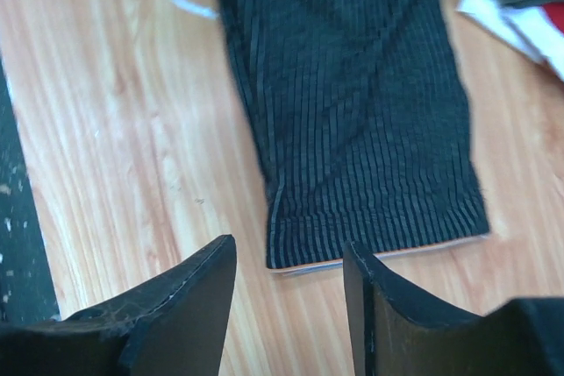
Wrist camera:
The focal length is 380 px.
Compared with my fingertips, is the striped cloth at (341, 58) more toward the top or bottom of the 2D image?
The striped cloth at (341, 58) is closer to the top edge than the fingertips.
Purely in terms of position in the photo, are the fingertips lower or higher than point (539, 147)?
In the photo, the fingertips appear lower than point (539, 147).
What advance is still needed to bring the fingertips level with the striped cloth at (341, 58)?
154 mm along the approach axis.
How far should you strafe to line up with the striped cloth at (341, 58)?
Approximately 31 mm right.
